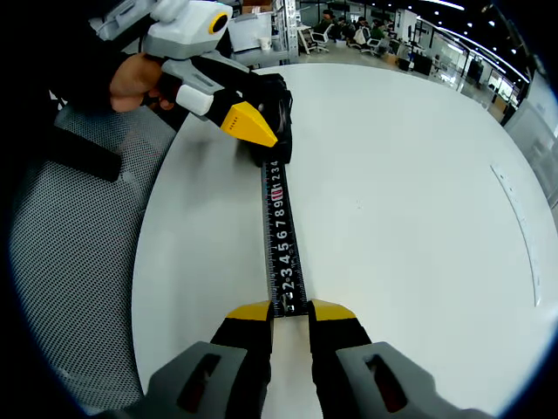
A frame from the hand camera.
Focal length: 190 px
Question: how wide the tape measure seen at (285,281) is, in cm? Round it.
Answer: 2

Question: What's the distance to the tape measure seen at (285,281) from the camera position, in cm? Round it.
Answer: 12

